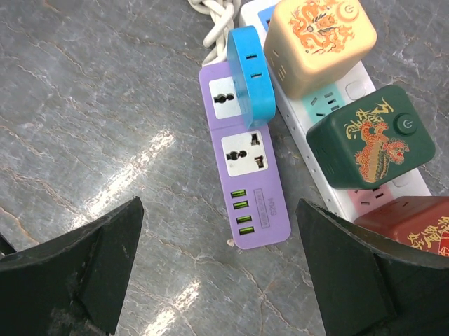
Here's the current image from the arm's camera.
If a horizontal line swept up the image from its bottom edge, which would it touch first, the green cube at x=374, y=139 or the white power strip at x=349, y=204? the white power strip
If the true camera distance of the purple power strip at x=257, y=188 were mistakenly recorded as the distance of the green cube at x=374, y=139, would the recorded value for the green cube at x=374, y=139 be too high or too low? too high
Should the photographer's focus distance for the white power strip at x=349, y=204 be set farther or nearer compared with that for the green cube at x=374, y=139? farther
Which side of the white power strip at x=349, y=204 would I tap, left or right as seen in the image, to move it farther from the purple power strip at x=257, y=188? left
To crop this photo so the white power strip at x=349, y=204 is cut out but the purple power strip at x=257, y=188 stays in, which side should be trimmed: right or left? right
